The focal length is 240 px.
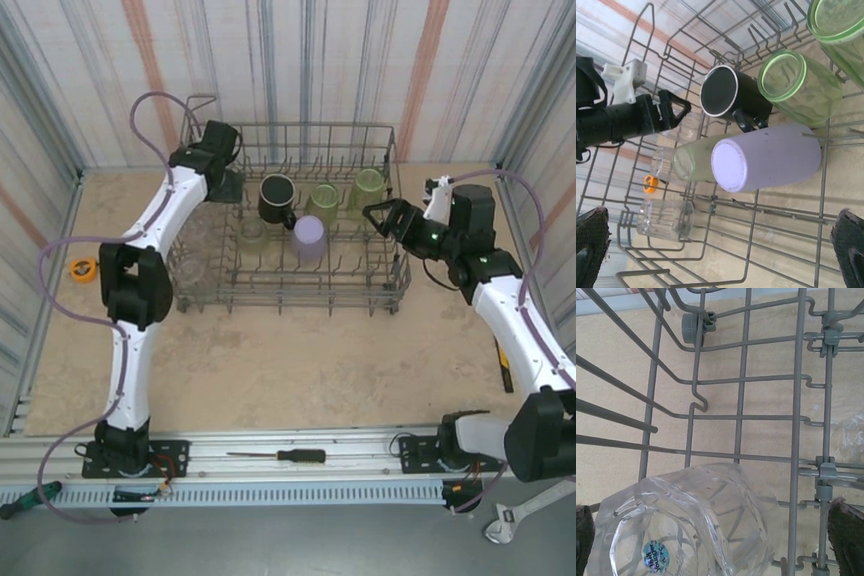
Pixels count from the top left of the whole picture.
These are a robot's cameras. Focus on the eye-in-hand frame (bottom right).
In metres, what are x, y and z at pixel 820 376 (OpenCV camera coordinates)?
(0.090, -0.050, 0.224)

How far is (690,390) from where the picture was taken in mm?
241

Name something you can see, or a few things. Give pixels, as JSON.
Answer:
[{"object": "clear faceted cup", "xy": [687, 524]}]

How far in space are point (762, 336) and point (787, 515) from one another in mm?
166

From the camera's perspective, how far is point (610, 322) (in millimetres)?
269

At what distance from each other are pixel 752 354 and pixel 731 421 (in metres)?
0.068

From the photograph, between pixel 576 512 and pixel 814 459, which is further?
pixel 814 459

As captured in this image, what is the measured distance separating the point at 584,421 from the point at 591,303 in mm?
151

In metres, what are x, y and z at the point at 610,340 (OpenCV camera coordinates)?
(-0.123, -0.103, 0.266)

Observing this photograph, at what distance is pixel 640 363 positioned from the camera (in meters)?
0.255

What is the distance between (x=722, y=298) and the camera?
250mm

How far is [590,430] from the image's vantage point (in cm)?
25.4

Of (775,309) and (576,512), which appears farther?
(775,309)

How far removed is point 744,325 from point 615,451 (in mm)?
181

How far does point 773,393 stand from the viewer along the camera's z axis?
0.228 metres

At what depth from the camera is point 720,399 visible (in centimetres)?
23.5

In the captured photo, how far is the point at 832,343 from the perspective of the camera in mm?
208

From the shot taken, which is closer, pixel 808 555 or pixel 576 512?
pixel 576 512
